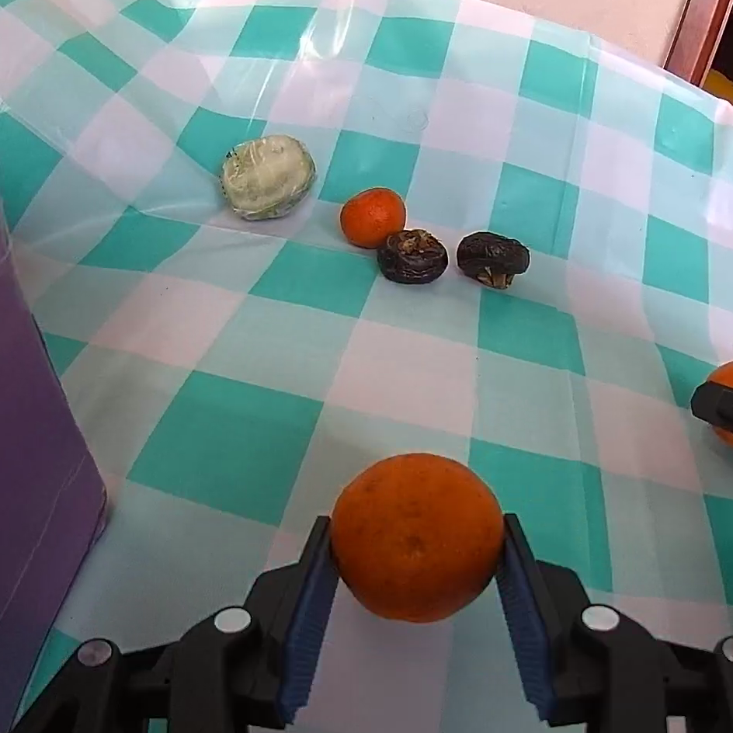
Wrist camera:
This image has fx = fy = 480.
The large orange at pixel (414, 526) is approximately 3.8 cm in width.
The large orange at pixel (414, 526) lies at roughly 9.9 cm from the camera.
